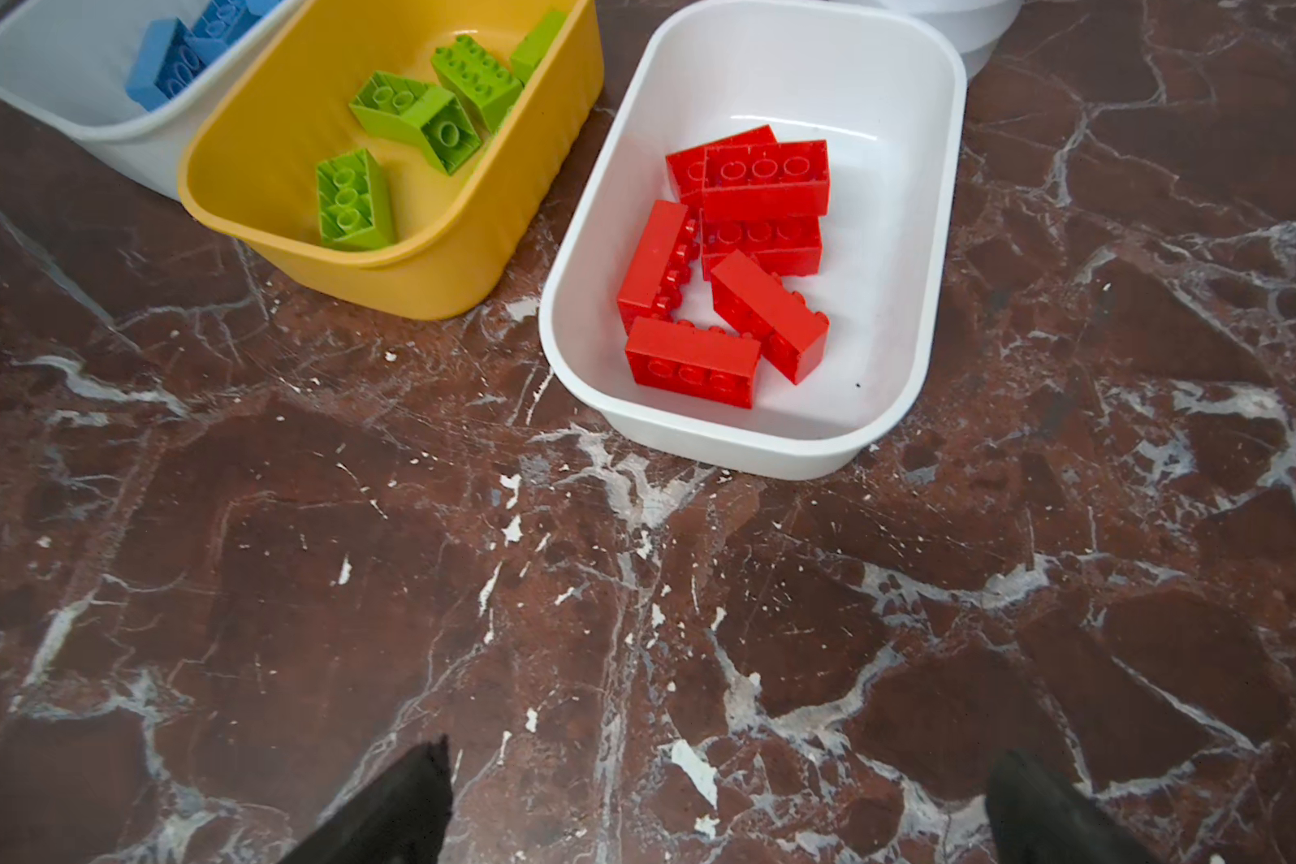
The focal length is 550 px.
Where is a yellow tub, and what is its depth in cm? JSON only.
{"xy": [459, 261], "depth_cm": 27.8}
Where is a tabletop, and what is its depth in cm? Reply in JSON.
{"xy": [796, 641], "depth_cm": 24.5}
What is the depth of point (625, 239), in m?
0.287
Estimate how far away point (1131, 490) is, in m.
0.260
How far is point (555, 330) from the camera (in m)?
0.233
